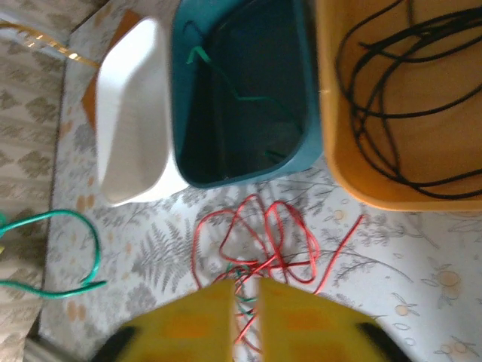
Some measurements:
Q: Do the gripper's fingertips sit more than 40 cm away from the teal bin at pixel (x=231, y=141), measured in a straight line?
(A) No
(B) Yes
A: (A)
Q: The teal bin at pixel (x=231, y=141) doesn't move, so does the orange tray at pixel (x=439, y=145) have to travel farther from the camera or closer to the camera to get to it?
(A) farther
(B) closer
A: (A)
Q: In terms of the image's left and right, which way does the orange tray at pixel (x=439, y=145) go to reach the teal bin at pixel (x=231, y=141)?
(A) left
(B) right
A: (A)
